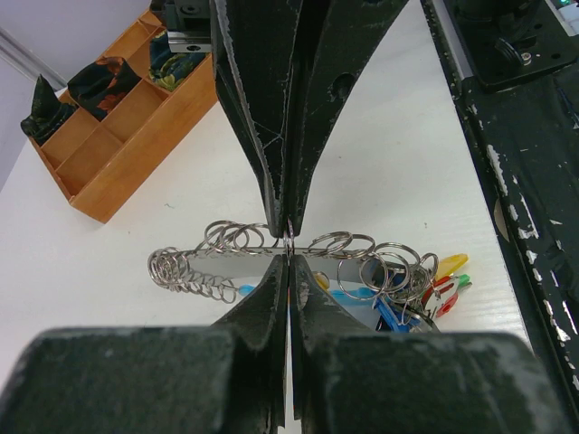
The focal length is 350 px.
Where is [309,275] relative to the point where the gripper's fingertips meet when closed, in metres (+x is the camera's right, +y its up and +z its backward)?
(0.007, 0.000, 0.033)

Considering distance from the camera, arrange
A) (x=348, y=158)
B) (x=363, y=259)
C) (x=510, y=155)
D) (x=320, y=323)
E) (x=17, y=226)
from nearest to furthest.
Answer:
(x=320, y=323), (x=363, y=259), (x=510, y=155), (x=348, y=158), (x=17, y=226)

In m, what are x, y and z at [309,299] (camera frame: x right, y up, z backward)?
(0.004, -0.022, -0.094)

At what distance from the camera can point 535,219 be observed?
23.4cm

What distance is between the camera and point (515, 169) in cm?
25.5

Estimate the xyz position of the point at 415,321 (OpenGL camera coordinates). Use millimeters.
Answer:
(64, -56, -187)

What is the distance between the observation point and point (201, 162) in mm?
410

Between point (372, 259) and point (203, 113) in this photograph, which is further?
point (203, 113)

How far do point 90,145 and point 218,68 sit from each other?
395mm

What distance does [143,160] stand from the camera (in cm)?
42.5

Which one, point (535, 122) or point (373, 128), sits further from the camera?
point (373, 128)

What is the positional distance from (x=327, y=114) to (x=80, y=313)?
37.7cm

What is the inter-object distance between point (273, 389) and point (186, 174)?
1.256 ft

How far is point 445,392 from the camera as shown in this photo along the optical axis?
0.030 m

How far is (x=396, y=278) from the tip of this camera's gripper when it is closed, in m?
0.056

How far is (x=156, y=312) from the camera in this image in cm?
33.2

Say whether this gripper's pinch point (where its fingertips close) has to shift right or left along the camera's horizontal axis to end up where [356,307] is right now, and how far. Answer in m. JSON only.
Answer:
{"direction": "right", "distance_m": 0.035}

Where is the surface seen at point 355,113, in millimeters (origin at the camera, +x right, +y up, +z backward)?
(59, 102, -348)

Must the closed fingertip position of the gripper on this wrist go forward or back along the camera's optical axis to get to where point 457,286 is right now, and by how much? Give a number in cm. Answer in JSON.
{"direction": "forward", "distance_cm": 8.1}

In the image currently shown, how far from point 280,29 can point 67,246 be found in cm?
45.9

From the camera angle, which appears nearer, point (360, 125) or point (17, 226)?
point (360, 125)

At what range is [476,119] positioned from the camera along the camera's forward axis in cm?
28.8

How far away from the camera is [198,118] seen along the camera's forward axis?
449mm

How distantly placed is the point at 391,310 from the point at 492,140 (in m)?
0.178

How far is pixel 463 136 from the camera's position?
0.288 meters

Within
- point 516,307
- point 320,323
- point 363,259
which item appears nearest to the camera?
point 320,323
